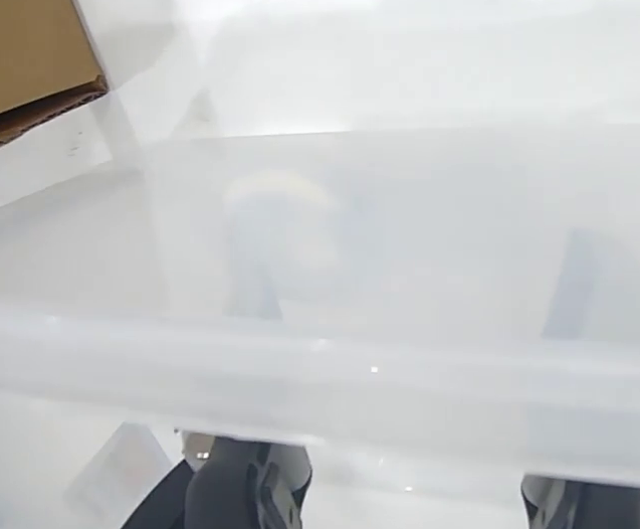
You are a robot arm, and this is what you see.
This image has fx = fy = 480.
Depth estimate for the spot at 455,22, please. (Unit: inches) Roughly is fine. Write numbers in words.
Four inches
Is the separation between the spot at 376,64 and the camera under 6.2 inches? Write 1 for yes and 0 for no.
1
Report the depth value at the spot at 373,58. (Unit: inches) Roughly is fine. Write numbers in words.
Five inches
Estimate the camera's range to the spot at 323,134. (Unit: inches) Roughly is fine. Write numbers in words.
Six inches
Depth of the spot at 78,42 from the viewer? (Unit: inches) Roughly is fine. Write numbers in words.
Six inches
